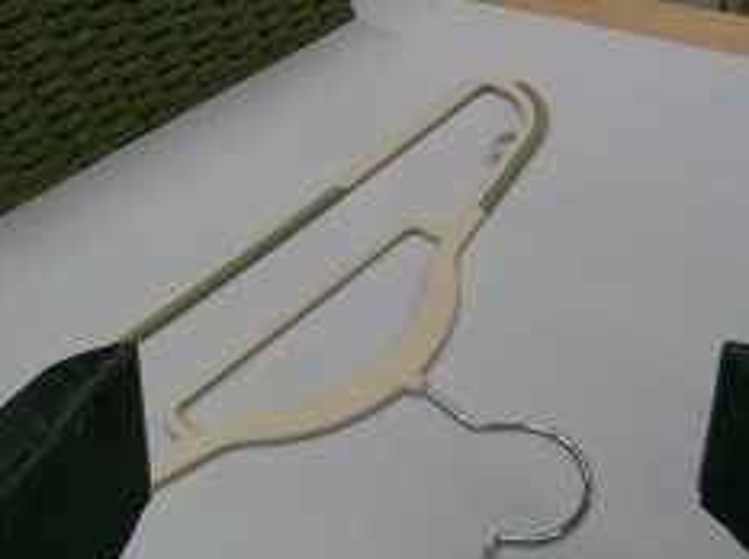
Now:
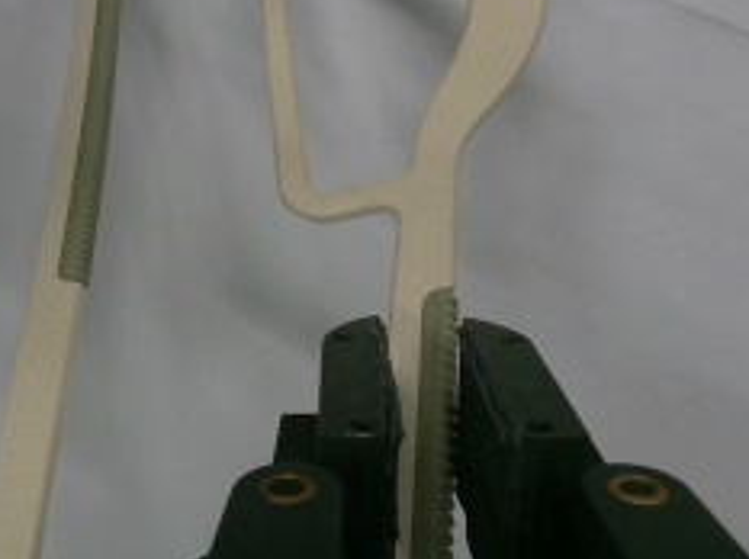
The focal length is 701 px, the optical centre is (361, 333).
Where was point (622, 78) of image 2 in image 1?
[635, 380]
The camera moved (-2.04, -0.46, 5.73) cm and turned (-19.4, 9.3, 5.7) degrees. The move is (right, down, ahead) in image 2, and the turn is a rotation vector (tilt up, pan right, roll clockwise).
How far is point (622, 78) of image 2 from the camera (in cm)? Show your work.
Match in image 1: (635, 380)
Lens distortion: small
With the camera's turn undone = (635, 380) rotated by (19.4, -9.3, -5.7) degrees = (510, 119)
Parallax in x = 510 - 622 = -112 px
Pixels from centre = 510 - 361 = 149 px
Depth = (focal length * move right - pixels from centre * move ahead) / parallax = (701 * (-2.04) - 149 * 5.73) / (-112) = (-1430.04 - 853.77) / (-112) = -2283.81 / (-112) = 20.4 cm
